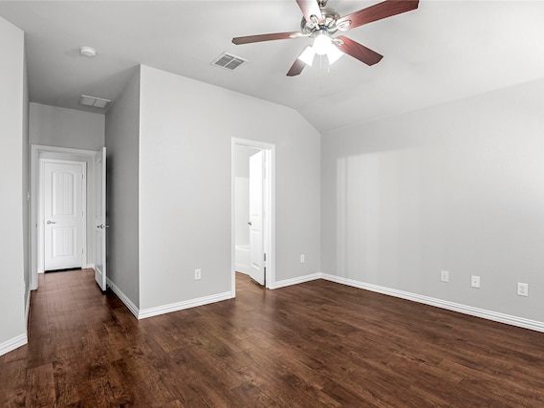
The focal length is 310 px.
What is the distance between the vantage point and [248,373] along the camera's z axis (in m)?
2.25

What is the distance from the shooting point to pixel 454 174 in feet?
12.1

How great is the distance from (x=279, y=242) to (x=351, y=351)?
7.08ft

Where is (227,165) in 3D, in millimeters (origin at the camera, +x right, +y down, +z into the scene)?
(-582, -490, 3991)

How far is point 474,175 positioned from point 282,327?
2.66 metres

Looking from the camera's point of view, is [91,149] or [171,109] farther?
[91,149]

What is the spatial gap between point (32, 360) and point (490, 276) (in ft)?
14.3

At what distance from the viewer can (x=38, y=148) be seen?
4512 millimetres

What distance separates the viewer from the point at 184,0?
229cm

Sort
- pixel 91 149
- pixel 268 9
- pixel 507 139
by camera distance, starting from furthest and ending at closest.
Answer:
1. pixel 91 149
2. pixel 507 139
3. pixel 268 9

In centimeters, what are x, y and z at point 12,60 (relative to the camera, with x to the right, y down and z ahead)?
(-222, -123, 260)

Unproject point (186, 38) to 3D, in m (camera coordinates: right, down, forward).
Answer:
(-0.78, -1.50, 2.82)

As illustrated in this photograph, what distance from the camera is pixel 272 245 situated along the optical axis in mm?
4494

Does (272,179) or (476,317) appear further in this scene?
(272,179)

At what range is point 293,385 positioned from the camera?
2.10m

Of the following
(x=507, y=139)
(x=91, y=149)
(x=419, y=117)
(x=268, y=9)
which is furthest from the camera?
(x=91, y=149)

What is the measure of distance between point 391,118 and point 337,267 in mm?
2316

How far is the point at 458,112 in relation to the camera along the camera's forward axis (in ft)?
12.0

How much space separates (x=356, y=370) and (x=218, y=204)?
94.1 inches

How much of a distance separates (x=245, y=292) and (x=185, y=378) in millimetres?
2123

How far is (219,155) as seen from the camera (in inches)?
155

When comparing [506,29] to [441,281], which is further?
[441,281]

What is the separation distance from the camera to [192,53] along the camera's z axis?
309 cm
